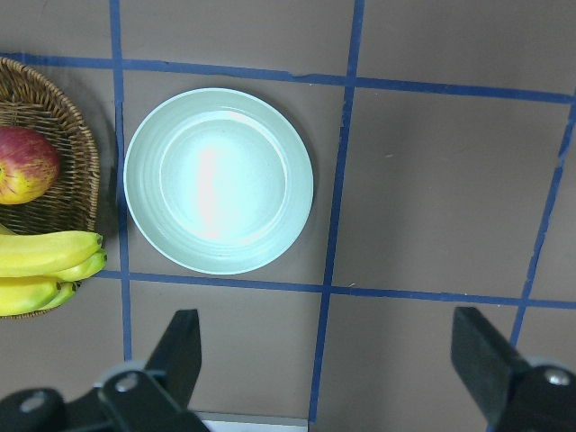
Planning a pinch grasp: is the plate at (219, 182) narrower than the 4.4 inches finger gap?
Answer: no
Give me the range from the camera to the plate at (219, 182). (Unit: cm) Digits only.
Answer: 45.5
